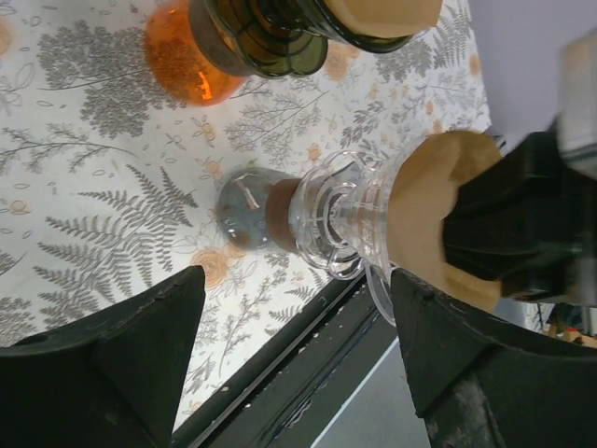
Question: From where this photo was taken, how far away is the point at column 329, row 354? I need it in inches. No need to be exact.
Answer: It's roughly 19 inches from the lens.

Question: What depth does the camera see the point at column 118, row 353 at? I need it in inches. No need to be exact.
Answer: It's about 3 inches away.

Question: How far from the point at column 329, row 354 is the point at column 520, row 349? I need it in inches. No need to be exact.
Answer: The distance is about 17 inches.

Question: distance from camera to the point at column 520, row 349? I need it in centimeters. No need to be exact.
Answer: It's about 6 centimeters away.

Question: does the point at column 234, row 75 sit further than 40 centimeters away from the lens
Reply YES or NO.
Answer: NO

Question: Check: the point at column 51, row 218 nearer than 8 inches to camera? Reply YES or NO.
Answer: NO

